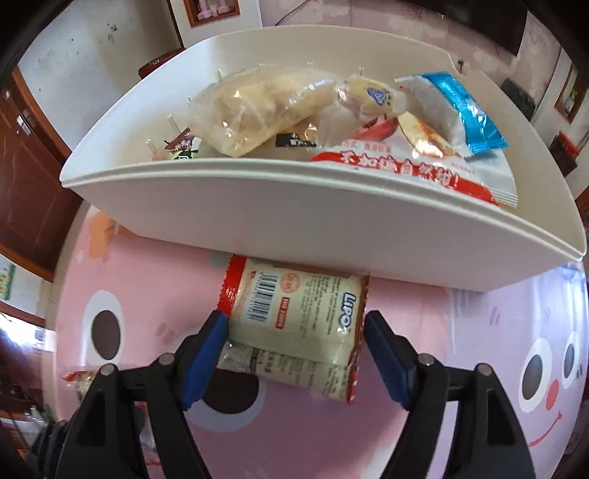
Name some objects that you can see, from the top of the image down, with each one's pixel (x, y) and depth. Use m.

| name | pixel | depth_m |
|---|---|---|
| blue and white snack packet | [439, 99] | 0.088 |
| clear plastic food bag | [235, 114] | 0.100 |
| red and white snack bag | [403, 147] | 0.083 |
| red and white snack bag | [336, 381] | 0.101 |

